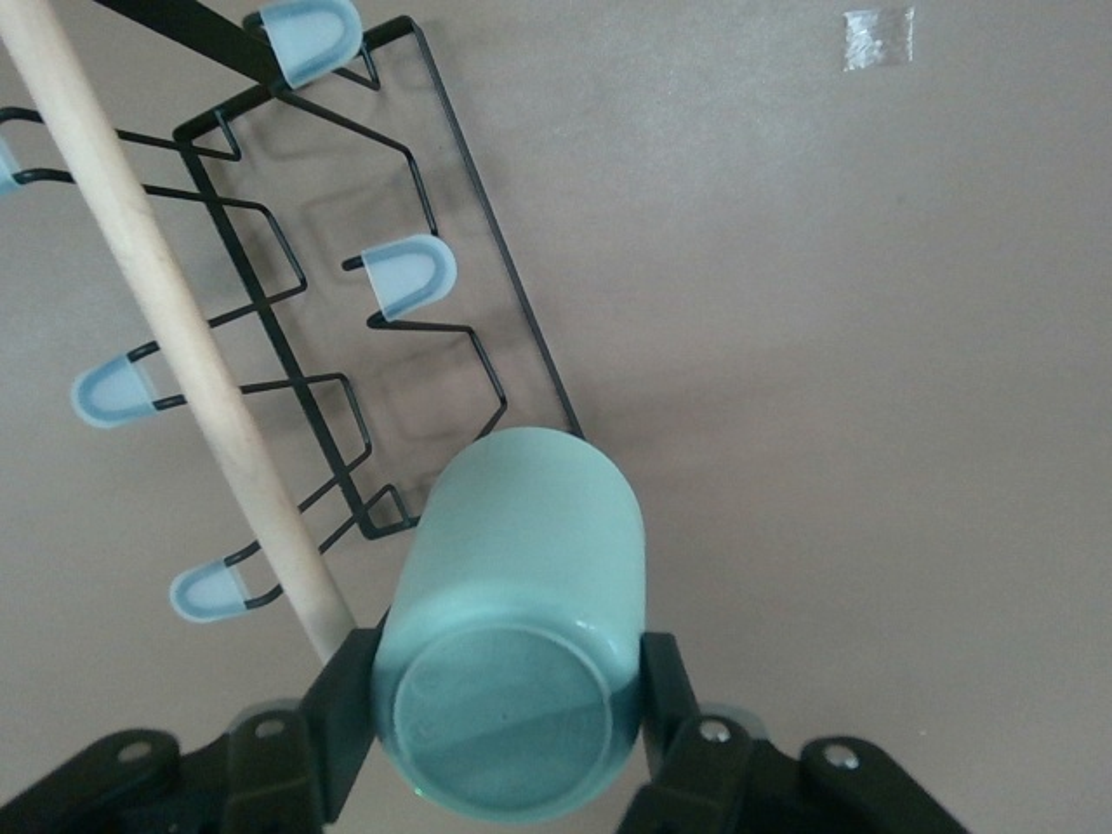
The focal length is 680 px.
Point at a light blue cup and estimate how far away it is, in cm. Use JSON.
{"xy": [508, 702], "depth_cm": 13.0}
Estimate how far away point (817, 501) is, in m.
0.348
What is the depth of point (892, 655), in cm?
36.6
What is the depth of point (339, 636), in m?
0.186
